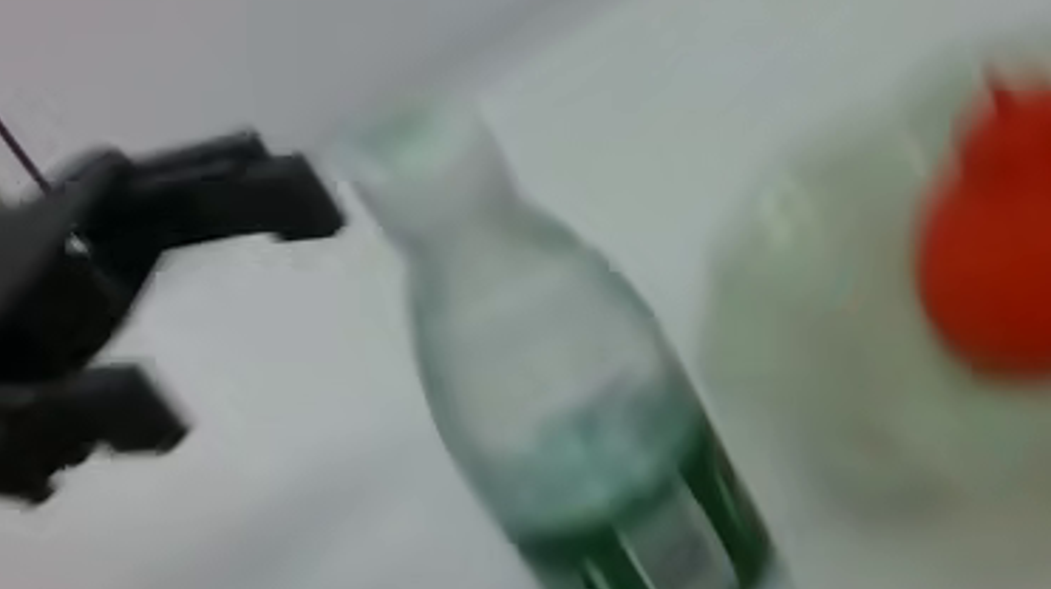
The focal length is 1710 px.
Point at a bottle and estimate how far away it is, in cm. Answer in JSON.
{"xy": [570, 417], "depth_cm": 39.2}
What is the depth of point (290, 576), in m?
0.566
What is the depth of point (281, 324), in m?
0.712
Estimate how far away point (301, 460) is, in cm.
62.0
